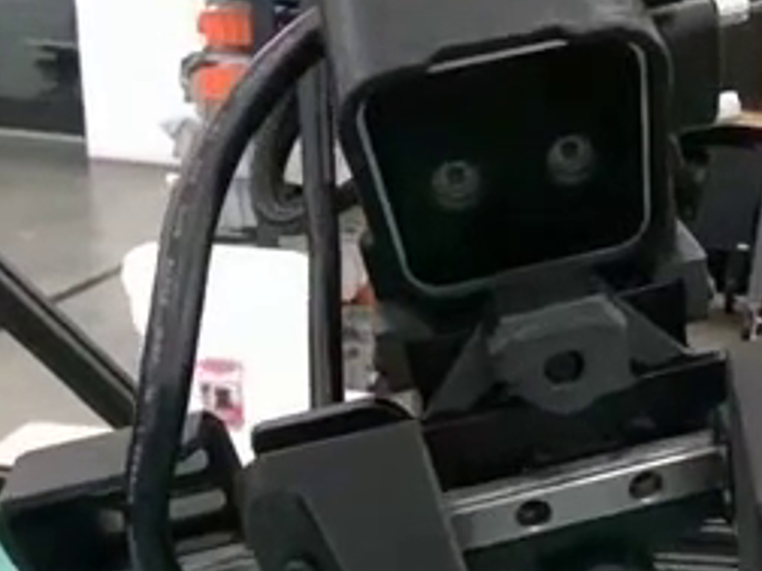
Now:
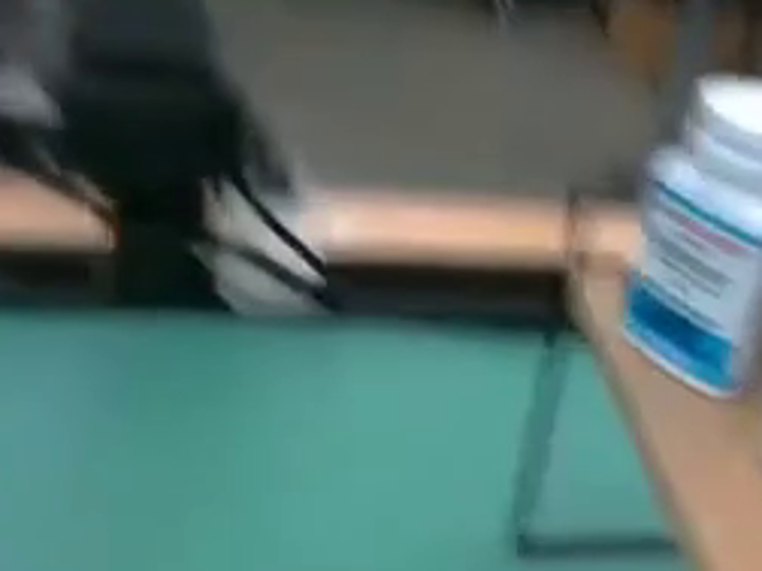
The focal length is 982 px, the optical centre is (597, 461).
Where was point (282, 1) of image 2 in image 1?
hidden
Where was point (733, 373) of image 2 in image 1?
out of view
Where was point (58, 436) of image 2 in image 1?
out of view
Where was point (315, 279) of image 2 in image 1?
hidden
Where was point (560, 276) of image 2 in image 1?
out of view
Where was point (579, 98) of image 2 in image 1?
out of view
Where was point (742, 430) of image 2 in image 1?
out of view
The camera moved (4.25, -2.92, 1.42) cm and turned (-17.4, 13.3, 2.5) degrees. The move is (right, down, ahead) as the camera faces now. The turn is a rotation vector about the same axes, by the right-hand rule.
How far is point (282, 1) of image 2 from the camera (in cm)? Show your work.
Same point in image 1: hidden, so can't triangulate
Depth ≈ 360.8 cm
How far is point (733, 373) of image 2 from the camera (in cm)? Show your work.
Same point in image 1: out of view, so can't triangulate
Depth ≈ 29.7 cm
